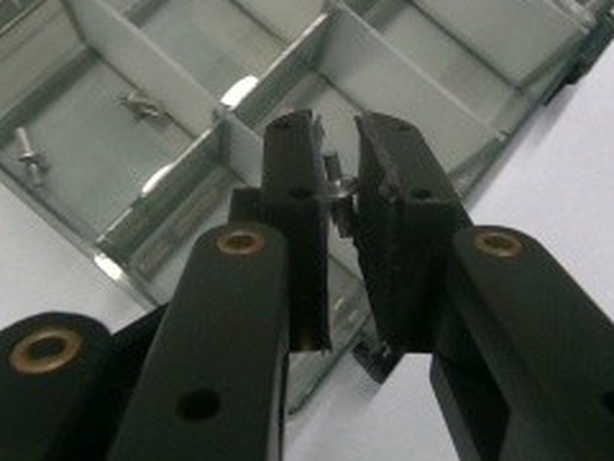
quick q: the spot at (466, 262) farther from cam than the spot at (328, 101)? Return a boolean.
False
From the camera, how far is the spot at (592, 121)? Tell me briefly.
About 0.213 m from the camera.
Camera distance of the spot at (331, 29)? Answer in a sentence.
It's roughly 0.171 m from the lens.
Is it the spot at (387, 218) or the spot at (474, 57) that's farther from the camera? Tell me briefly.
Probably the spot at (474, 57).
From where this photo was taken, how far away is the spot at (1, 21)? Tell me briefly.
Around 0.149 m.
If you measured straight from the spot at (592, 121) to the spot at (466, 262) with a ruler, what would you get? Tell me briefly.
About 0.170 m.
